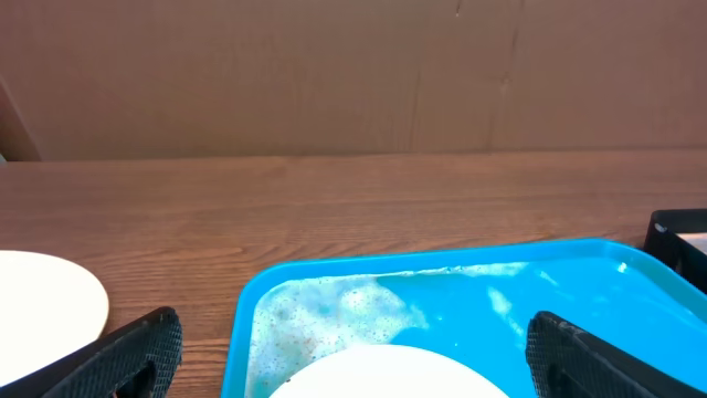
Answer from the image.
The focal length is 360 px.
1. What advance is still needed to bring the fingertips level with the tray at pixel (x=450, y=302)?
Still 0.181m.
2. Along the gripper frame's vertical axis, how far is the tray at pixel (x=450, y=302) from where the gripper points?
Move the gripper 0.155m down.
